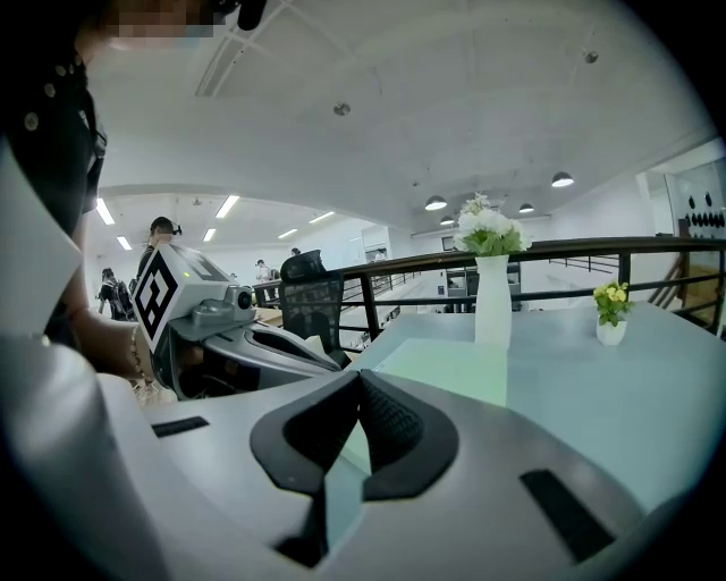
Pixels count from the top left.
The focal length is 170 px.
Seen from the camera, which is farther off, point (211,346) or point (323,285)?
Farther: point (323,285)
Find the distance between point (494,247) and the camera.
The camera is 12.2 in from point (494,247).
Find the depth of point (327,188).
117.0 in from the camera.
Give me the range from the camera to point (326,283).
39.5 in from the camera.
Depth of point (407,329) from the viewer?
It's 24.2 in away.
